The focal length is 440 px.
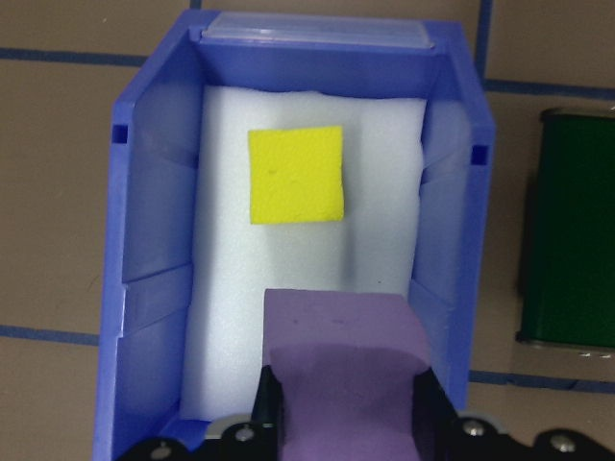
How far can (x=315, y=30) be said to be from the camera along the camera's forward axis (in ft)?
0.990

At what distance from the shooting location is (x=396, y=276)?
13.27 inches

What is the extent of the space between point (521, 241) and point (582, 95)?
0.127 m

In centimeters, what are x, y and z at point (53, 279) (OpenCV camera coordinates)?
(-22.4, 4.2, 38.6)

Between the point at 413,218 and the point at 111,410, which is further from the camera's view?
the point at 413,218

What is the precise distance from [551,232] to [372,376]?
0.681 ft

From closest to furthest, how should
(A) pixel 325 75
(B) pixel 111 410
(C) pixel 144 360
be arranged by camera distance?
(B) pixel 111 410 → (C) pixel 144 360 → (A) pixel 325 75

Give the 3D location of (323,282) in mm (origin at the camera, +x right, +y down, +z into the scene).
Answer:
(9, 40, 340)

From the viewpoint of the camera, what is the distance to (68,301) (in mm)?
386

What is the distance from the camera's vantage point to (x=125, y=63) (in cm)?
37.5

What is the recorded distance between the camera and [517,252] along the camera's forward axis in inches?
14.26

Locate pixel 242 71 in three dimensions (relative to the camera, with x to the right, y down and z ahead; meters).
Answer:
(-0.050, -0.116, 0.324)

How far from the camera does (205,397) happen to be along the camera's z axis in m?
0.344

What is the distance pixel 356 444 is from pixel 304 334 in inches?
1.58

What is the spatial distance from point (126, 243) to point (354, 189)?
0.548ft

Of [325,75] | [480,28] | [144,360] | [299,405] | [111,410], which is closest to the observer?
[299,405]

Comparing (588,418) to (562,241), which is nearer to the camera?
(562,241)

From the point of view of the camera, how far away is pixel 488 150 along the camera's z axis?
22.7cm

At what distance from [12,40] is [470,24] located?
38.7 centimetres

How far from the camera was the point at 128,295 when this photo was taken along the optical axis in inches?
9.72

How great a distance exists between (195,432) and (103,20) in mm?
344

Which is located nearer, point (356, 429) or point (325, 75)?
point (356, 429)

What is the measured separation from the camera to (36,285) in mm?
387
